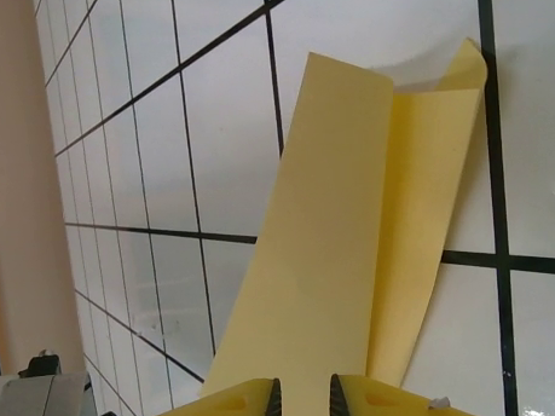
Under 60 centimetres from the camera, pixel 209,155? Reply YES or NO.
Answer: YES
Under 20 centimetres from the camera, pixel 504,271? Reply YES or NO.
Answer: YES
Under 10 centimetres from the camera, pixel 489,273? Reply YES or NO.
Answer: NO
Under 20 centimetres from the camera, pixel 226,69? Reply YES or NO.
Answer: NO
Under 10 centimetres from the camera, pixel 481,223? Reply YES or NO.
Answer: NO
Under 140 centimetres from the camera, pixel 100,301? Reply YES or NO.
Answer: YES
